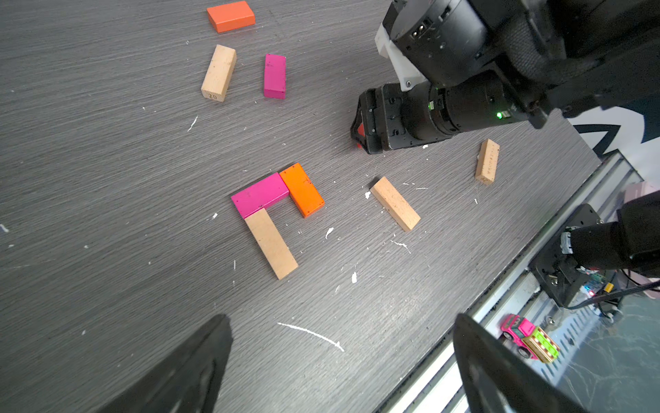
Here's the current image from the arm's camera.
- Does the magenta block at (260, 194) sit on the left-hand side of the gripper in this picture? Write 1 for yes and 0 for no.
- 1
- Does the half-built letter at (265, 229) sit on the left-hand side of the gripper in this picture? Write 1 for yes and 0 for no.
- 1
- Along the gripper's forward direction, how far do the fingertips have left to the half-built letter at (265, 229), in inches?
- Still 6.1 in.
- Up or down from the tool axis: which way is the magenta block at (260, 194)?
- Move down.
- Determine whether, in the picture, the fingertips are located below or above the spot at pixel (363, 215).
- In the picture, the fingertips are below the spot at pixel (363, 215).
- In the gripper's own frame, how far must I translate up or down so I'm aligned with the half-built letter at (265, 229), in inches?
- Move 2.3 in down.
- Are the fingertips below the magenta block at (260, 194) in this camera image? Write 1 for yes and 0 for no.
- 1.
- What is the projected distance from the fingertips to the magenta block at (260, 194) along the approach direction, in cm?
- Roughly 17.9 cm.
